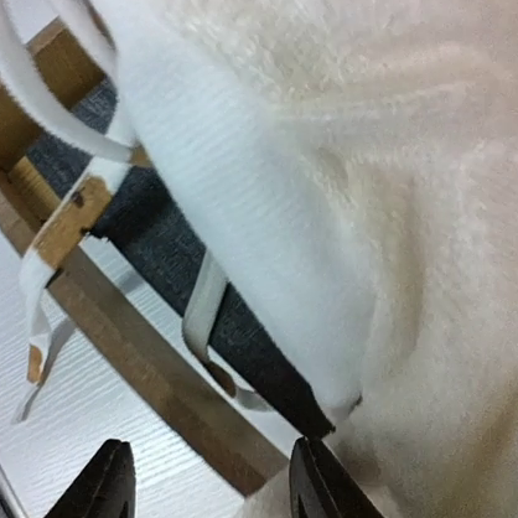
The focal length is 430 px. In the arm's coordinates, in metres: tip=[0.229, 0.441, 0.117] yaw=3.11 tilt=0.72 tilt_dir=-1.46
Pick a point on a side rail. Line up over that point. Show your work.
Side rail: pixel (144, 359)
Where the gripper would land: (221, 444)
Offset right in the image ~ -0.022 m
Offset up in the image ~ 0.024 m
Image right, in the arm's axes = (cos(yaw), sin(yaw)) = (cos(3.11), sin(3.11)) = (-1.000, 0.032)
Image up, in the arm's axes = (-sin(yaw), cos(yaw)) = (-0.032, -1.000)
Move = offset right * image right + offset up * image up = -0.022 * (-1.000, 0.032) + 0.024 * (-0.032, -1.000) = (0.021, -0.025) m
Target = tip + move = (0.229, 0.441) + (0.021, -0.025) = (0.250, 0.416) m
Distance to move = sqrt(0.021**2 + (-0.025)**2) = 0.033 m
Lined up before the move (within 0.02 m)? 0.033 >= 0.02, so no
